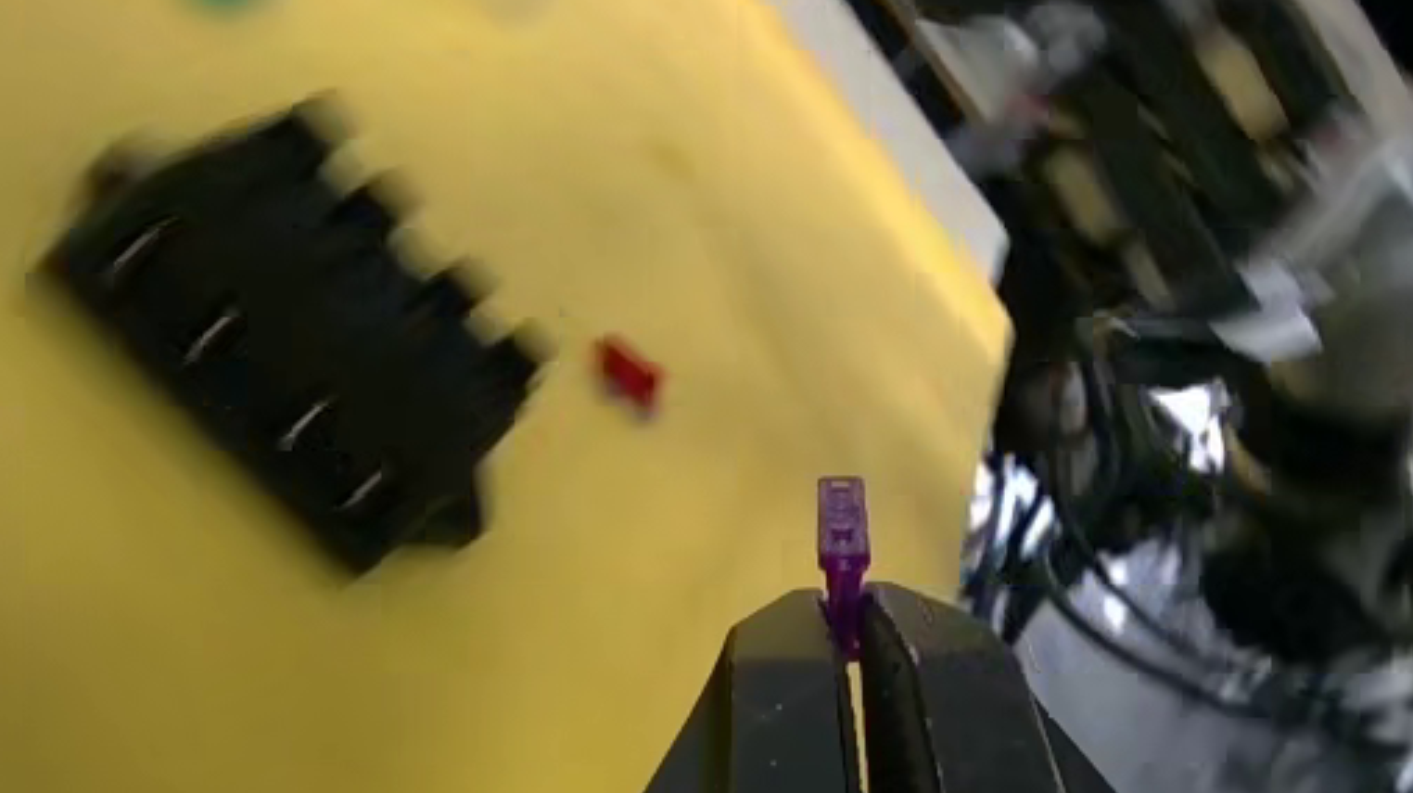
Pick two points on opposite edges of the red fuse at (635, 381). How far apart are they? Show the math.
Actual size ≈ 1.9 cm
Endpoints: (596, 354), (658, 396)
Apparent size = sqrt((658 - 596)^2 + (396 - 354)^2) = 75 px
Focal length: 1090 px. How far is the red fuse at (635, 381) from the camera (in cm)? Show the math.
Distance from the camera = focal length * actual size / apparent size = 1090 * 1.9 / 75 = 27.6 cm
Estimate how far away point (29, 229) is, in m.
0.17
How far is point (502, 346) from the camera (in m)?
0.20
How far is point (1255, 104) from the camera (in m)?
0.20
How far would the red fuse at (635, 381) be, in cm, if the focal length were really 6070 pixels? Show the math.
Distance from the camera = focal length * actual size / apparent size = 6070 * 1.9 / 75 = 153.8 cm
